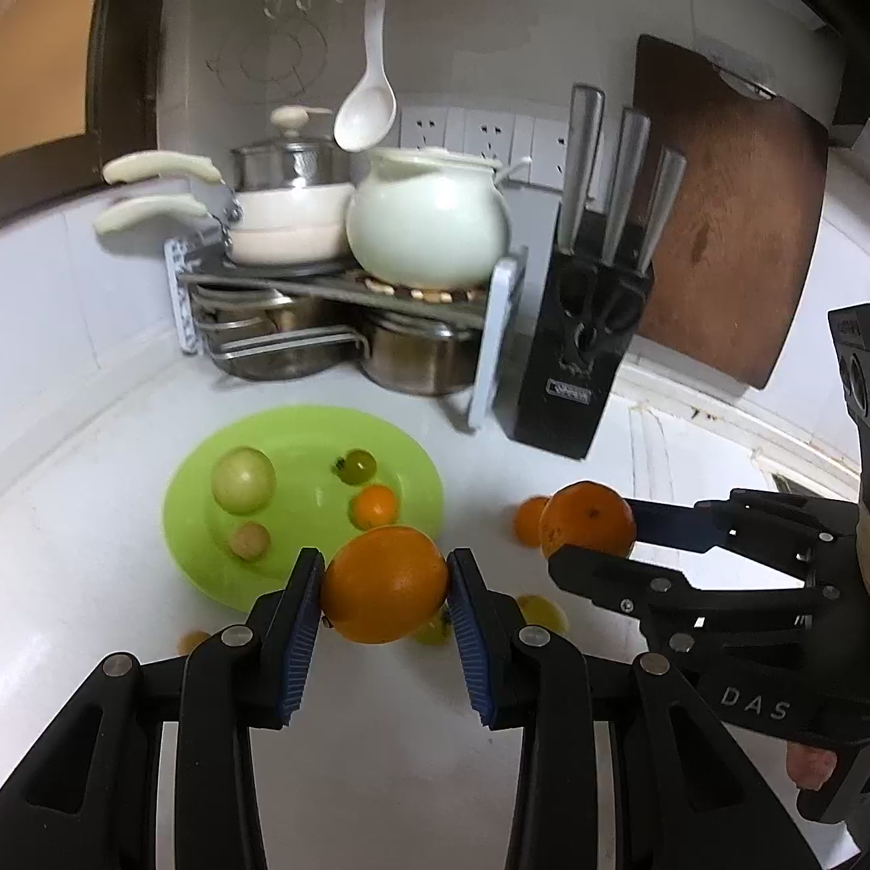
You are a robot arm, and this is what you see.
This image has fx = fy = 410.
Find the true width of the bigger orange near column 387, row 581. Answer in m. about 0.036 meters
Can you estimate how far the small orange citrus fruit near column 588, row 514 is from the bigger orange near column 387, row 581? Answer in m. about 0.091 meters
